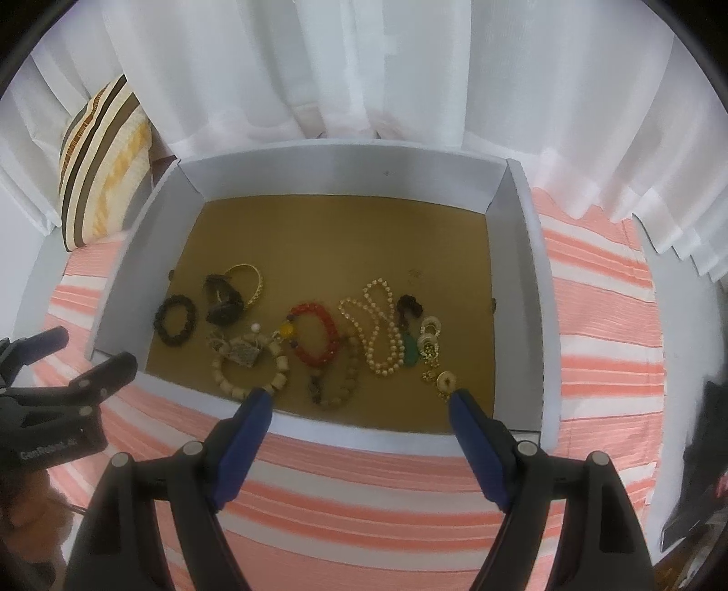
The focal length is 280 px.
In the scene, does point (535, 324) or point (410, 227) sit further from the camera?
point (410, 227)

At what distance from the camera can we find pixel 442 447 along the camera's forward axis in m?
0.167

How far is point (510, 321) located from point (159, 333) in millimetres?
426

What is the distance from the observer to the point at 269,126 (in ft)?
1.082

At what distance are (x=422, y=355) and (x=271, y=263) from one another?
0.697 ft

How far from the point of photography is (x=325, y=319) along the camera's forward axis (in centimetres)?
30.1

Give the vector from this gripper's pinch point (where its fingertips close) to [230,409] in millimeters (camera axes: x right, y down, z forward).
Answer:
(-97, 35, 53)

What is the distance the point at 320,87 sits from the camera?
0.289 metres

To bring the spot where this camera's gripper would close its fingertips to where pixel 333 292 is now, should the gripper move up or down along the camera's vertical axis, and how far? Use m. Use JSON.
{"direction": "up", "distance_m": 0.060}

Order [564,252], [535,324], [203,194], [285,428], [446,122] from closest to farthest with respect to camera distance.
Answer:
[285,428] < [535,324] < [446,122] < [564,252] < [203,194]

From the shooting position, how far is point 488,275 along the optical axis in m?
0.317

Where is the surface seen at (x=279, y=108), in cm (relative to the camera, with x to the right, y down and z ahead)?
(-11.3, -28.5, 30.2)

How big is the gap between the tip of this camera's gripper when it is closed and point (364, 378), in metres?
0.155

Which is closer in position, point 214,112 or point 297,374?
point 297,374

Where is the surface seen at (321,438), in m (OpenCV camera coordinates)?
(-0.026, 0.084, 0.174)

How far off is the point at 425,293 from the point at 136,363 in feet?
0.931

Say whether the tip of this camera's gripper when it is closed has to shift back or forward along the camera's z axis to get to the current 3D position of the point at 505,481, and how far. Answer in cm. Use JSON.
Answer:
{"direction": "back", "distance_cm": 6.6}

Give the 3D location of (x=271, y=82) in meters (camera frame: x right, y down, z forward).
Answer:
(-0.115, -0.301, 0.257)

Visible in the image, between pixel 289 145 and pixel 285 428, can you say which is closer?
pixel 285 428

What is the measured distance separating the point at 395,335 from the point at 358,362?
0.048 meters

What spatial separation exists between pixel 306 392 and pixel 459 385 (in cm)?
16.0

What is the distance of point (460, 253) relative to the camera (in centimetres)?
32.9

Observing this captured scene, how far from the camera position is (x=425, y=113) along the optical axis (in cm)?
26.8

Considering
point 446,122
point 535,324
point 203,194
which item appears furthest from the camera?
point 203,194

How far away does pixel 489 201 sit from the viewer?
1.069 feet

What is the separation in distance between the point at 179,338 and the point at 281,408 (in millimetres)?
166

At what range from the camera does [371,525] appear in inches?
8.86
